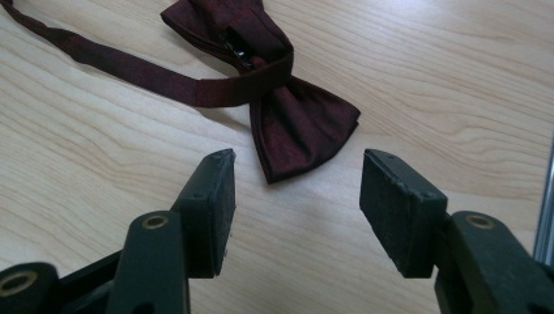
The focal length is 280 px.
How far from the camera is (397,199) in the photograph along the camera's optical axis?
3.12 inches

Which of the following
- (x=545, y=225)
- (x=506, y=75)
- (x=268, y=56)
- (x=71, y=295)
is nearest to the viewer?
(x=71, y=295)

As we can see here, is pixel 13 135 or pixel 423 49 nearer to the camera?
pixel 13 135

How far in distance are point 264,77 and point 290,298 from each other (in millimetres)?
100

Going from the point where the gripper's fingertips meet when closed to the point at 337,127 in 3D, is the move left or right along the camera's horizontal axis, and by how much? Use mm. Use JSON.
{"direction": "right", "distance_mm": 22}

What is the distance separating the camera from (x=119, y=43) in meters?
0.159

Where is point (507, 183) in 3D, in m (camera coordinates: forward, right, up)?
(0.151, 0.124, -0.014)

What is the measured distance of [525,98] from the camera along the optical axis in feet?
0.540

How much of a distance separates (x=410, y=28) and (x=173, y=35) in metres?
0.143

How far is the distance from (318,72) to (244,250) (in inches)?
4.08

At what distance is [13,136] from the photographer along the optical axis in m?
0.142

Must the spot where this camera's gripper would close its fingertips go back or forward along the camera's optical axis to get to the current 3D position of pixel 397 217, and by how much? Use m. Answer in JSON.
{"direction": "back", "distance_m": 0.033}

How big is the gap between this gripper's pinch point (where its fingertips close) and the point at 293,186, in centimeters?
3.2

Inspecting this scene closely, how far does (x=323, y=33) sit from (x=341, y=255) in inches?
4.94

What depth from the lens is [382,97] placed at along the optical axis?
15.9 cm

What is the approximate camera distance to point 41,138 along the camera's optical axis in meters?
0.143

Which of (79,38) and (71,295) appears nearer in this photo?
(71,295)

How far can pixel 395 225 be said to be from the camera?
8.1 cm

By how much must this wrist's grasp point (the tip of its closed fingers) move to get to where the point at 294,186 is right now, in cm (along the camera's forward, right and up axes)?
(3.1, 0.0, -0.6)

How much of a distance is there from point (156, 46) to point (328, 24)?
0.334ft

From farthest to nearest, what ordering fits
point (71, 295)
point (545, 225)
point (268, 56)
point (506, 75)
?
point (506, 75)
point (545, 225)
point (268, 56)
point (71, 295)

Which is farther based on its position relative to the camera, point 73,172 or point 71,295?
point 73,172

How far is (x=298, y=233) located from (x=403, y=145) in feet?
0.241

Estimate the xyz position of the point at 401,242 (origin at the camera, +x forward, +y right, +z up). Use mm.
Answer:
(78, 35, -23)

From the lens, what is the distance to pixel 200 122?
0.149 m

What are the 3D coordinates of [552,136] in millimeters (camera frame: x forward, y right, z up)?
(159, 156, 12)

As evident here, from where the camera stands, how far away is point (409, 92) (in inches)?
6.35
